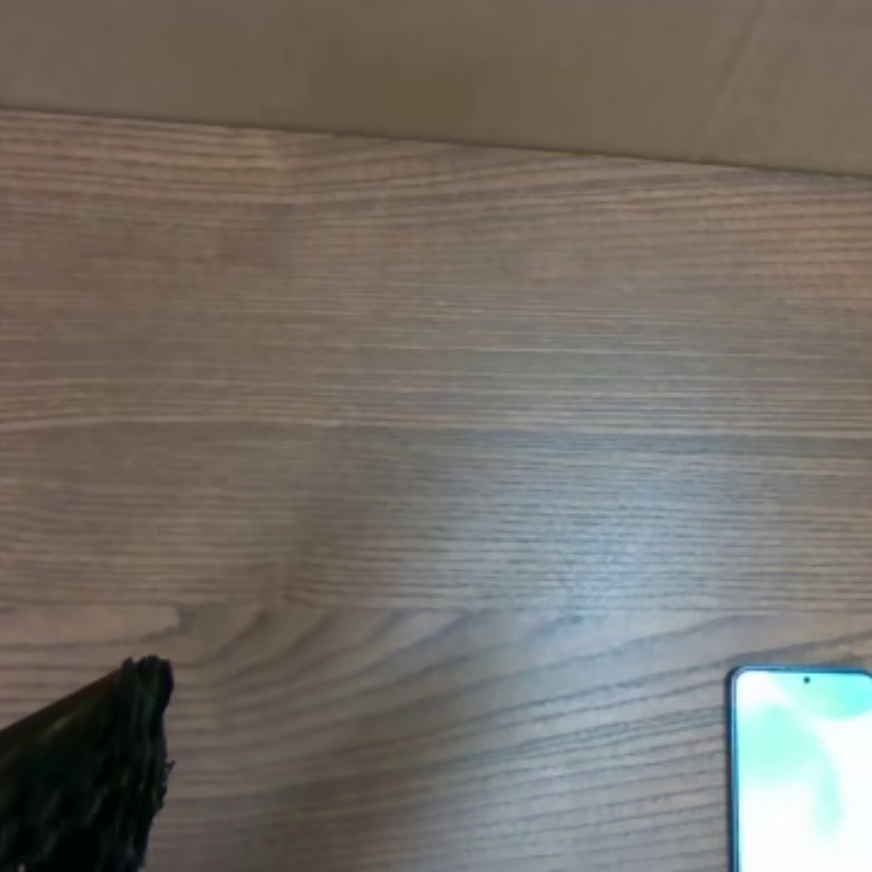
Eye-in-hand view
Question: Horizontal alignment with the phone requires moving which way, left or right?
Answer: right

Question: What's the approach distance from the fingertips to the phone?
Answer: 211 millimeters

